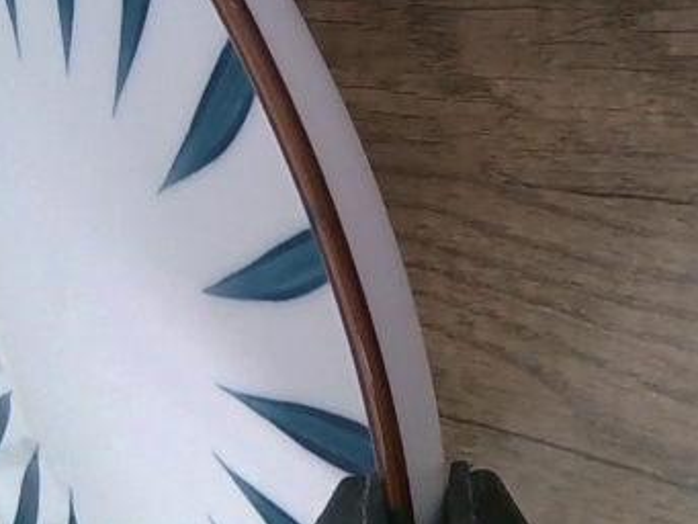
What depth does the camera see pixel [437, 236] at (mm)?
179
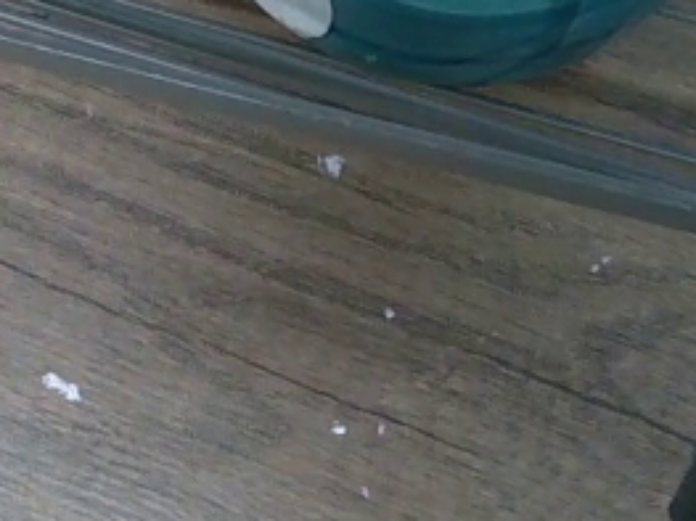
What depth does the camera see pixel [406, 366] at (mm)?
234
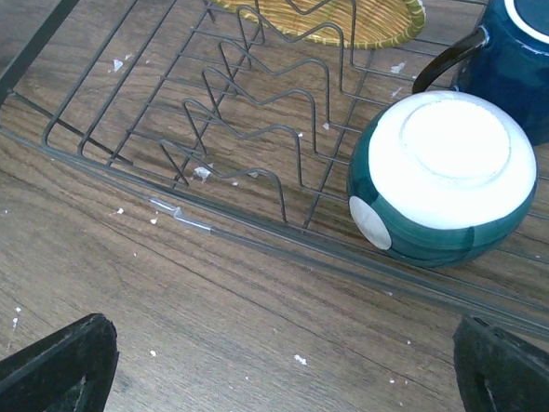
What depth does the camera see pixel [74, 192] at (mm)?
324
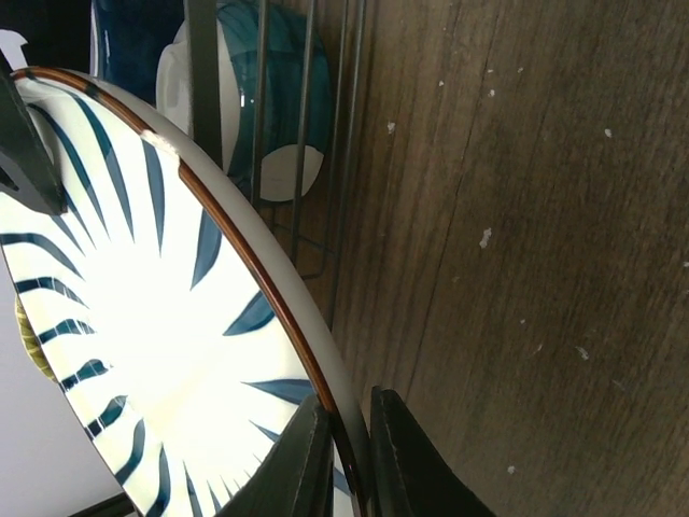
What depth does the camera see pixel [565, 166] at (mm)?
158
